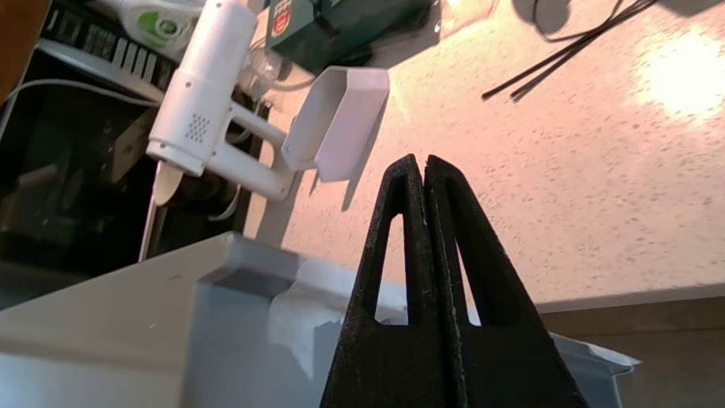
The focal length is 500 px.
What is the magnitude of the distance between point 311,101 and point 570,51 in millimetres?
318

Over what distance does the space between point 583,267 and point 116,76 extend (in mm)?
896

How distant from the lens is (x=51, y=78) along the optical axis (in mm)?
861

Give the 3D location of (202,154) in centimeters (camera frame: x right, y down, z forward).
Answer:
(-19.1, -5.9, 60.4)

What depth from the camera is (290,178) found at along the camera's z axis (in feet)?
2.279

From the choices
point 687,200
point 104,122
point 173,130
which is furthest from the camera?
point 104,122

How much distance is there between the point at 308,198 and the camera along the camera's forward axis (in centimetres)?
66.1

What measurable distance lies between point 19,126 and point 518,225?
794 millimetres

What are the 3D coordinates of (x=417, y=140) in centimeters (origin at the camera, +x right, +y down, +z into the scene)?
(6.1, -7.1, 55.4)

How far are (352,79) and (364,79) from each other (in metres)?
0.017

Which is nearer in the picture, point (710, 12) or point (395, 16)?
point (710, 12)

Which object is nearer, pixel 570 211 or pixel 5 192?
pixel 570 211

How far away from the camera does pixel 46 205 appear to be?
0.814 meters

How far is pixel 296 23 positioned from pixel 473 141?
305 millimetres

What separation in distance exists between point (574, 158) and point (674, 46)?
0.115 m

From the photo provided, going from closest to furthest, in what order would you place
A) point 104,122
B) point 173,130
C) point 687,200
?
point 687,200
point 173,130
point 104,122

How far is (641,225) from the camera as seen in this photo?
0.363 m

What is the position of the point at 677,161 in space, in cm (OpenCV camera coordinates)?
(23.1, -3.1, 35.8)

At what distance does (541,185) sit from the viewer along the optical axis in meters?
0.430

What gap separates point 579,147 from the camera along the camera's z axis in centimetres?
41.6

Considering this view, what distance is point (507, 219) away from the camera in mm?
444

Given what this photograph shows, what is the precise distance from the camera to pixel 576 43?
44.6 centimetres
